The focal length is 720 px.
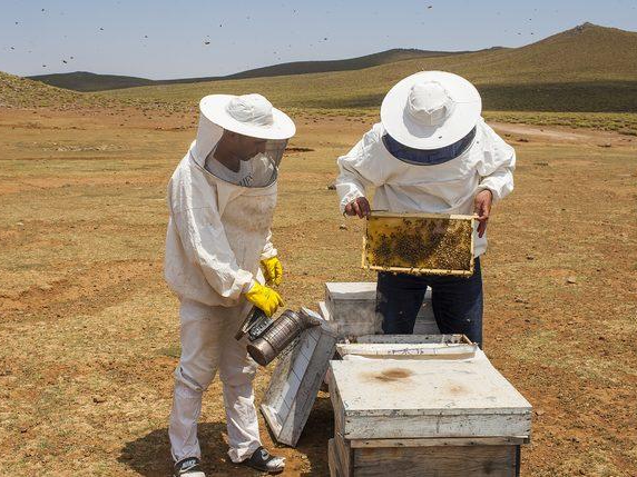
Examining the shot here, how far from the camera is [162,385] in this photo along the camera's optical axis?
5682 millimetres

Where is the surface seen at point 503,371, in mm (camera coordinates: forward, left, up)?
(6139, -1588, -1145)

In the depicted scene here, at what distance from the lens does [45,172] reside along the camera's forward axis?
17762 mm

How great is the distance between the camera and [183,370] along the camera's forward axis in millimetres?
4118

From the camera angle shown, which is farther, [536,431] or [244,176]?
[536,431]

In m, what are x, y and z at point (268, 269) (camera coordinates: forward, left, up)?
(4.52, 0.31, -0.20)

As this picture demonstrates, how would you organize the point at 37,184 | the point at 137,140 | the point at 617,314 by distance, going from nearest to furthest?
1. the point at 617,314
2. the point at 37,184
3. the point at 137,140

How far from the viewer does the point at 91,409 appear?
526cm

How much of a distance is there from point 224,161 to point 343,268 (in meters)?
5.60

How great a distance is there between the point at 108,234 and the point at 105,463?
6.86 m

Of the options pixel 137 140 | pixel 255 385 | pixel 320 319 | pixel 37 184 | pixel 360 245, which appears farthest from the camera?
pixel 137 140

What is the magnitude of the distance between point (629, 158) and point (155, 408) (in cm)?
2210

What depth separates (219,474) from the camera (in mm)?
4409

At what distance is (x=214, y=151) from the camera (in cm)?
379

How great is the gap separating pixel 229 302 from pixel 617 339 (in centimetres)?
439

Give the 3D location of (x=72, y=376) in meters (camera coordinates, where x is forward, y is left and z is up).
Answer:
(5.83, 1.99, -1.12)

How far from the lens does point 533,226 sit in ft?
40.0

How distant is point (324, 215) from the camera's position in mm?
12843

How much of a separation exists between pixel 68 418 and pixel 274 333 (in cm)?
194

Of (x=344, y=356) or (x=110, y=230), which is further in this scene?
(x=110, y=230)

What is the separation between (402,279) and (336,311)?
0.66m

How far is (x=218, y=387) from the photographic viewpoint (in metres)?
5.72

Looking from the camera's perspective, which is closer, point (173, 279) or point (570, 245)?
point (173, 279)
